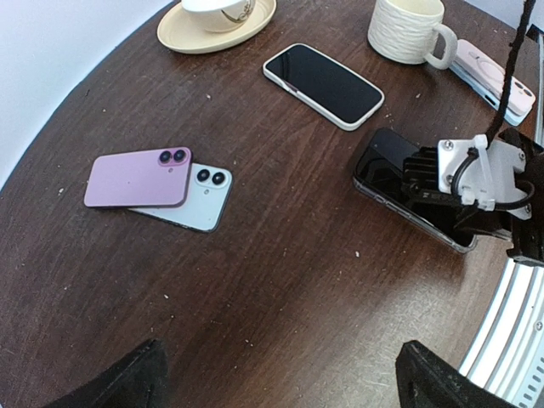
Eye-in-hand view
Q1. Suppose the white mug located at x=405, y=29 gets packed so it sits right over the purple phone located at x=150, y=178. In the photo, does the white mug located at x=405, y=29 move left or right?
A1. left

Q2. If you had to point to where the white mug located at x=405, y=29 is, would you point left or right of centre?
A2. right

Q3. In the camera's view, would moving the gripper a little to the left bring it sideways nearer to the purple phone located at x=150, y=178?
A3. yes

